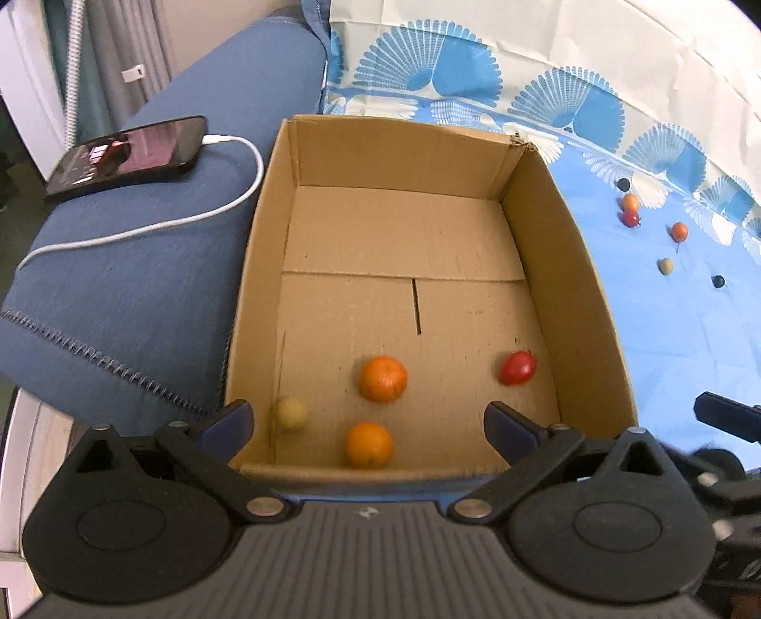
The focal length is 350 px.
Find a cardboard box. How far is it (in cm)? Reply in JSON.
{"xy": [434, 248], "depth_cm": 38.1}
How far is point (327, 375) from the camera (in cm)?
30.3
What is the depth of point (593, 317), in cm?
25.7
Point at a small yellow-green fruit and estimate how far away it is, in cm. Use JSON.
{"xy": [291, 413], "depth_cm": 26.5}
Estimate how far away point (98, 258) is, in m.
0.187
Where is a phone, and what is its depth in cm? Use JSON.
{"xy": [160, 151], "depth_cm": 22.5}
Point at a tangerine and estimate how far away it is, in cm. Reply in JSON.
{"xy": [384, 377], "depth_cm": 27.3}
